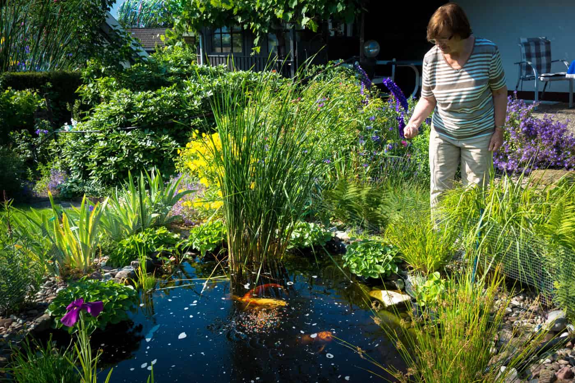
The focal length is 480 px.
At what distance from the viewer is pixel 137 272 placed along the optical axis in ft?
10.6

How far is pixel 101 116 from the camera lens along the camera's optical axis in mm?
6004

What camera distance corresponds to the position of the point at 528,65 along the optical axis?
8.68 metres

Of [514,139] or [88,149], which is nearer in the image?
[514,139]

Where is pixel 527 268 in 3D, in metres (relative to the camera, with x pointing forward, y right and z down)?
(2.59, 1.29, 0.42)

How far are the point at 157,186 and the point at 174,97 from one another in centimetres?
251

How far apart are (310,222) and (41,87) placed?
6913 millimetres

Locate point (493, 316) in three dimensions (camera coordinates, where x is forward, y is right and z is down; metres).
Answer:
(2.22, 0.95, 0.58)

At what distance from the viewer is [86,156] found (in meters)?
5.75

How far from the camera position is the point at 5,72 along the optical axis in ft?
27.2

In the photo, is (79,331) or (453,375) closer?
(453,375)

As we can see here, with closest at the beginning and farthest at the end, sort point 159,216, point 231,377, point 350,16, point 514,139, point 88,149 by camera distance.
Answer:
1. point 231,377
2. point 159,216
3. point 514,139
4. point 88,149
5. point 350,16

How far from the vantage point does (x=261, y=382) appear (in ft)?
7.29

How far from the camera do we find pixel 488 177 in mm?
2963

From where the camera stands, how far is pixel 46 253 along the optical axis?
2.98 m

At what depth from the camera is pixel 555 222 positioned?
2387 mm

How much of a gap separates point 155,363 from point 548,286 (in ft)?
6.66

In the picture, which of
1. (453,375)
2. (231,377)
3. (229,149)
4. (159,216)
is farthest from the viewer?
(159,216)

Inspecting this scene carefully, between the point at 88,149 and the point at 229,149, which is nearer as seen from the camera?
the point at 229,149

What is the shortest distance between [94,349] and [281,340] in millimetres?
970

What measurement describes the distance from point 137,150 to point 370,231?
3148 millimetres

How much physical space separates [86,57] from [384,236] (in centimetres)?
682

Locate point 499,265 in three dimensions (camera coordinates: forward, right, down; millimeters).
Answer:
(2295, 1010, 355)
